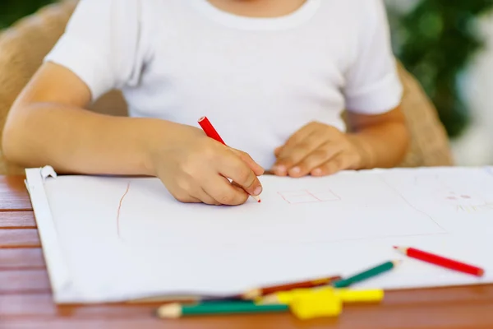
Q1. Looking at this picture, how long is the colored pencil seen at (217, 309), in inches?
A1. Looks like 3.6 inches.

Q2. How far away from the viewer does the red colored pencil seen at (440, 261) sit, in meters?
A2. Around 0.755 meters.

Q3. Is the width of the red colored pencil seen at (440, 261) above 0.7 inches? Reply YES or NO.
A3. NO.

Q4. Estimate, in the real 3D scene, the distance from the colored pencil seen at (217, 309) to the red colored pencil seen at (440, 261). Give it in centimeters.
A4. Close to 19.2 centimeters.

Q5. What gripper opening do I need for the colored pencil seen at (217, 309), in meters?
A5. Just about 0.007 meters.

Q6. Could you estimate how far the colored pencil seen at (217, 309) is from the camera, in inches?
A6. Its depth is about 26.5 inches.

